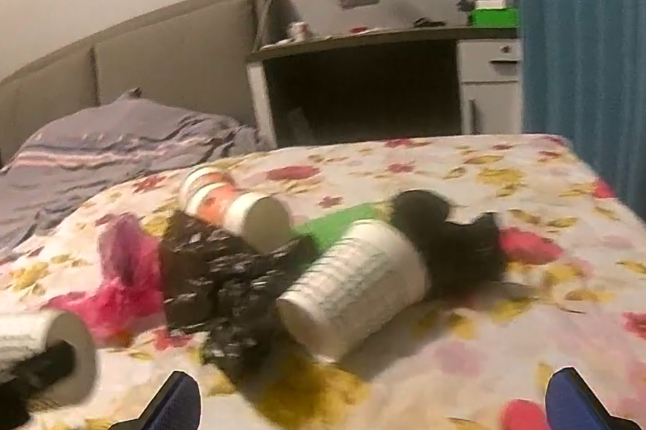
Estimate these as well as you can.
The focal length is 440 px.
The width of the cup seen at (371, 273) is 6 cm.
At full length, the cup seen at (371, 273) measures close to 9 cm.
